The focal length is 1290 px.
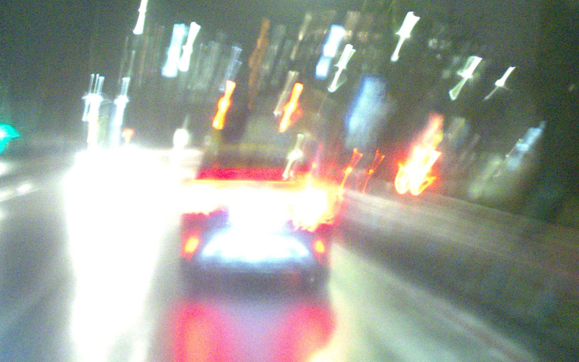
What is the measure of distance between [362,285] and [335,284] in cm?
28

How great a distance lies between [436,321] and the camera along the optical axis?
40.2 ft

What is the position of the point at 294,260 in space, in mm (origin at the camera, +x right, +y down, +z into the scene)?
(55, 828, 13527)

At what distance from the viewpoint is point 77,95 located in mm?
63370

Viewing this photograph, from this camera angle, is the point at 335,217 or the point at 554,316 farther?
the point at 335,217

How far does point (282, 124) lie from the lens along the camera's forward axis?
35.5 m

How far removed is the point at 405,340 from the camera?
10.8m

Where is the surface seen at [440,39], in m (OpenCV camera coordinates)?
(3.24, -3.00, 27.69)

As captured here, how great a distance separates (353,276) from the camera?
1364 cm

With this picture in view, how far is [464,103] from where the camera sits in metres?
62.6

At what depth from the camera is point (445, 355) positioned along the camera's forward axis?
9.98 meters

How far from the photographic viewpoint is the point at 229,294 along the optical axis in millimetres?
13590

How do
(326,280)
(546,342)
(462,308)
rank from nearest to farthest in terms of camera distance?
(546,342) < (462,308) < (326,280)

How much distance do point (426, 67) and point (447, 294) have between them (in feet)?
79.6

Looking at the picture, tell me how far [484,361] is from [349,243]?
397cm

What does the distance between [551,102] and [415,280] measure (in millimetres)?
2605

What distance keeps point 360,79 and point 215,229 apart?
21.2 metres

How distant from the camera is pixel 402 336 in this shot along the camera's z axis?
1087 centimetres

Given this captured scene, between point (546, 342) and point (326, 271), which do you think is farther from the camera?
point (326, 271)

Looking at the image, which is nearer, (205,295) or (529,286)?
(205,295)

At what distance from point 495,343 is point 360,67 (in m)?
27.8

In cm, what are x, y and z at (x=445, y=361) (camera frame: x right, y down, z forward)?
(118, 135, 977)

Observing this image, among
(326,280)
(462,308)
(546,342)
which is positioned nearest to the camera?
(546,342)
